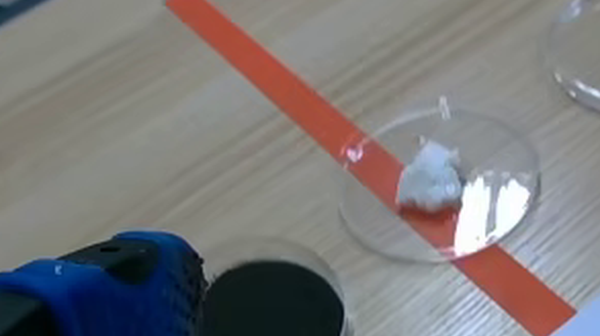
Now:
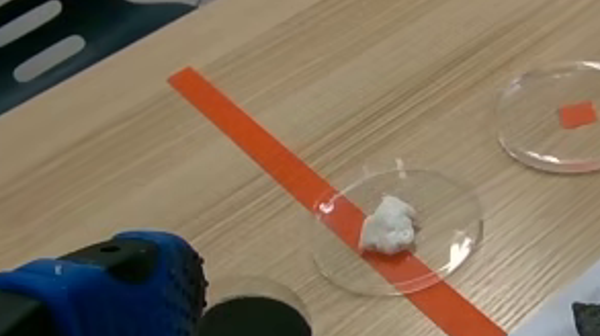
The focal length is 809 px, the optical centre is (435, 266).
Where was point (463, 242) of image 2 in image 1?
[519, 199]
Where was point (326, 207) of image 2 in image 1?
[354, 155]
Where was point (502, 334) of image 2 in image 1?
[570, 312]
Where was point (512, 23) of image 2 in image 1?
out of view
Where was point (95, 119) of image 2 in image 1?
[81, 48]
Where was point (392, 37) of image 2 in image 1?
out of view
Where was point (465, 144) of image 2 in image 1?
[515, 80]
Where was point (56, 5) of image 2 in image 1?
out of view
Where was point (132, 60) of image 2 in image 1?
out of view
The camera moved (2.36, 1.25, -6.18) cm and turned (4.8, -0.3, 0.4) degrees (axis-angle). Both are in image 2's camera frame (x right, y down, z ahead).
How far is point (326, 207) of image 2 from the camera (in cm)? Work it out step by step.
In image 1: (354, 155)
Lens distortion: small
With the camera's turn undone = (354, 155) rotated by (-4.8, 0.3, -0.4) degrees = (358, 224)
Shift in x = 358 - 326 = 32 px
Pixels from centre = 358 - 435 = -77 px
Depth = (focal length * move right - pixels from centre * move ahead) / shift = (809 * 2.36 - (-77) * (-6.18)) / 32 = (1909.24 - 475.86) / 32 = 1433.38 / 32 = 44.8 cm
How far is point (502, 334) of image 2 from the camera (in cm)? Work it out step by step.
In image 1: (570, 312)
Lens distortion: small
With the camera's turn undone = (570, 312) rotated by (-4.8, 0.3, -0.4) degrees = (576, 380)
Shift in x = 576 - 502 = 74 px
Pixels from centre = 576 - 435 = 141 px
Depth = (focal length * move right - pixels from centre * move ahead) / shift = (809 * 2.36 - 141 * (-6.18)) / 74 = (1909.24 - (-871.38)) / 74 = 2780.62 / 74 = 37.6 cm
